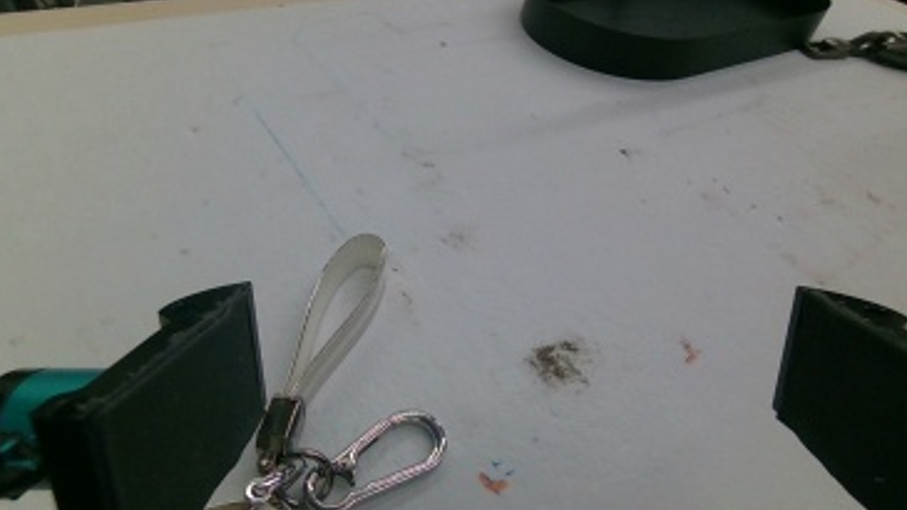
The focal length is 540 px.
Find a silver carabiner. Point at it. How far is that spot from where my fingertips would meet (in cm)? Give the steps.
Where the fingertips would meet: pixel (513, 306), depth ≈ 11.2 cm
Silver carabiner: pixel (408, 419), depth ≈ 17.6 cm
Ahead = object depth - fingertip depth = 17.6 - 11.2 = 6.4 cm
Right of the fingertips ≈ -2.8 cm
Down from the fingertips ≈ 4.1 cm
Straight-line distance = √(ahead² + right² + down²) = √(6.4² + (-2.8)² + 4.1²) = 8.1 cm
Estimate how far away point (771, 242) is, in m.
0.27
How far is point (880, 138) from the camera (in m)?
0.37
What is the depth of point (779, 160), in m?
0.33
